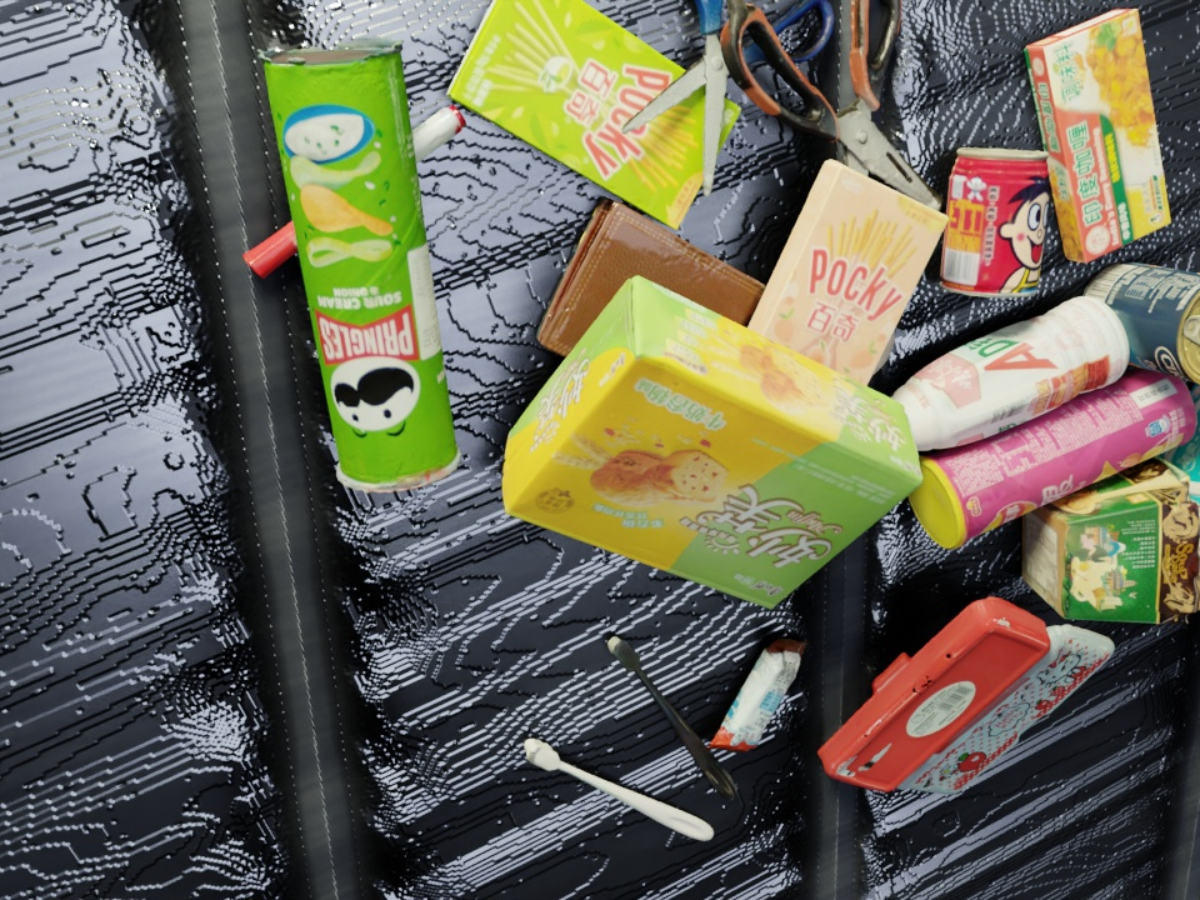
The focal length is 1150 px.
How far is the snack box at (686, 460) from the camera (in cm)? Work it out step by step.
Edge pixels: (550, 377), (866, 531)
True size across the line of sight: about 21.6 cm
Size in pixels = sqrt((866 - 550)^2 + (531 - 377)^2) = 352 px
Depth = focal length * true size / size in pixels = 1150 * 21.6 / 352 = 70.6 cm
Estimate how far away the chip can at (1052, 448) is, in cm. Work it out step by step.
Edge pixels: (914, 515), (1190, 391)
True size across the line of sight: about 22.3 cm
Size in pixels = sqrt((1190 - 914)^2 + (515 - 391)^2) = 303 px
Depth = focal length * true size / size in pixels = 1150 * 22.3 / 303 = 84.6 cm
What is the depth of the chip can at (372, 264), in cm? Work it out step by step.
Edge pixels: (329, 48), (404, 488)
True size across the line of sight: about 24.2 cm
Size in pixels = sqrt((404 - 329)^2 + (488 - 48)^2) = 446 px
Depth = focal length * true size / size in pixels = 1150 * 24.2 / 446 = 62.4 cm
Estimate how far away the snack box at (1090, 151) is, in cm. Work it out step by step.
Edge pixels: (1079, 23), (1114, 250)
True size across the line of sight: about 16.1 cm
Size in pixels = sqrt((1114 - 1079)^2 + (250 - 23)^2) = 230 px
Depth = focal length * true size / size in pixels = 1150 * 16.1 / 230 = 80.5 cm
